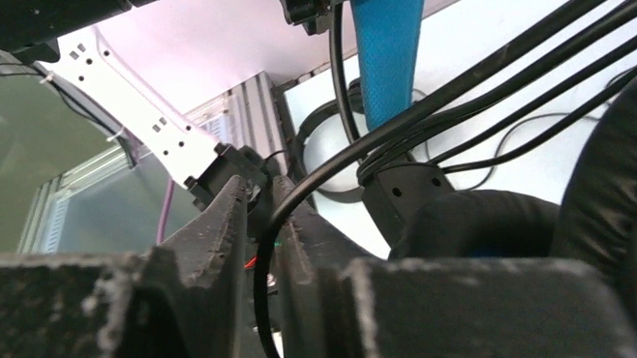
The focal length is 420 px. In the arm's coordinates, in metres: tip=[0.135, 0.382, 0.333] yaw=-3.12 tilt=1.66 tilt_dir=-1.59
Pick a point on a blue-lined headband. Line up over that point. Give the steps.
Blue-lined headband: pixel (388, 28)
Spot straight below the gripper: below the image
Error right in the image ~ 0.060 m
Error up in the image ~ 0.076 m
Image right, in the arm's axes = (cos(yaw), sin(yaw)) = (cos(-3.12), sin(-3.12)) = (-1.000, -0.022)
Image up, in the arm's axes = (-sin(yaw), cos(yaw)) = (0.022, -1.000)
Move = error right * image right + error up * image up = 0.060 * (-1.000, -0.022) + 0.076 * (0.022, -1.000) = (-0.058, -0.077) m
New position = tip + move = (0.135, 0.382) + (-0.058, -0.077) = (0.077, 0.305) m
Length of the move = sqrt((-0.058)**2 + (-0.077)**2) = 0.096 m
Lined up already (within 0.02 m)? 0.096 >= 0.02, so no
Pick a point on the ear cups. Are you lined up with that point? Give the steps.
Ear cups: pixel (476, 231)
Spot straight below the gripper: below the image
Error right in the image ~ 0.063 m
Error up in the image ~ -0.015 m, after correcting for the viewing angle (in raw pixels, the point is above the landing spot)
Image right, in the arm's axes = (cos(yaw), sin(yaw)) = (cos(-3.12), sin(-3.12)) = (-1.000, -0.022)
Image up, in the arm's axes = (-sin(yaw), cos(yaw)) = (0.022, -1.000)
Move = error right * image right + error up * image up = 0.063 * (-1.000, -0.022) + (-0.015) * (0.022, -1.000) = (-0.063, 0.014) m
New position = tip + move = (0.135, 0.382) + (-0.063, 0.014) = (0.072, 0.396) m
Length of the move = sqrt((-0.063)**2 + 0.014**2) = 0.065 m
Lined up (within 0.02 m)? 0.065 >= 0.02, so no
